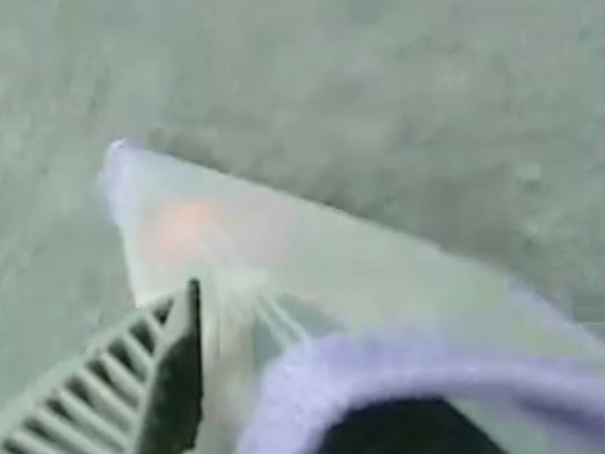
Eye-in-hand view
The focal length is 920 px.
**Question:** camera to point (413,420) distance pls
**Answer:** About 10.9cm from the camera.

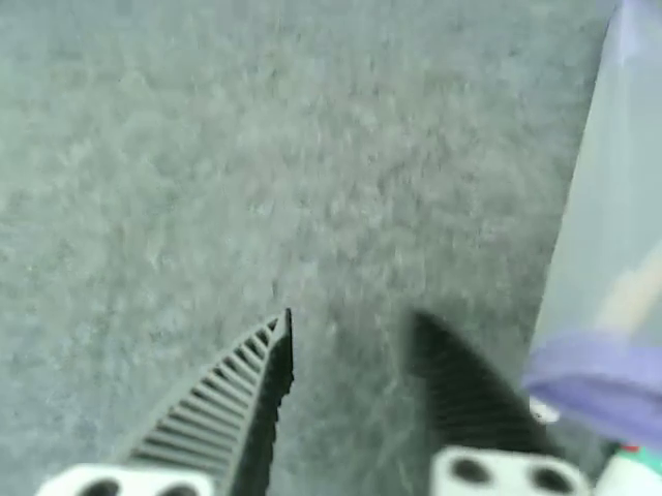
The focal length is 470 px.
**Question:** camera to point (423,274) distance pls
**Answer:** About 19.9cm from the camera.

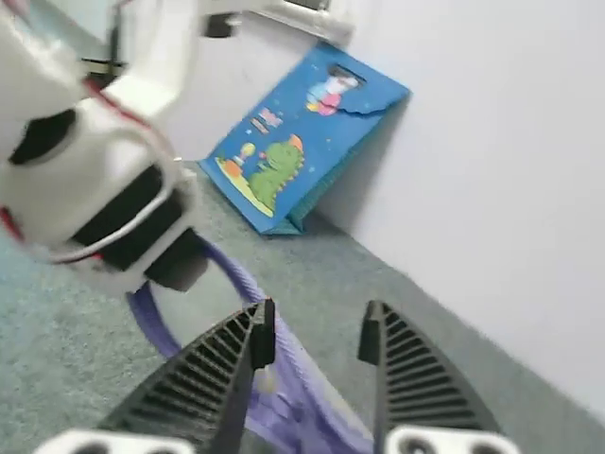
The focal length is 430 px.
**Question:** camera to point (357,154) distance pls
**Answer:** About 61.1cm from the camera.

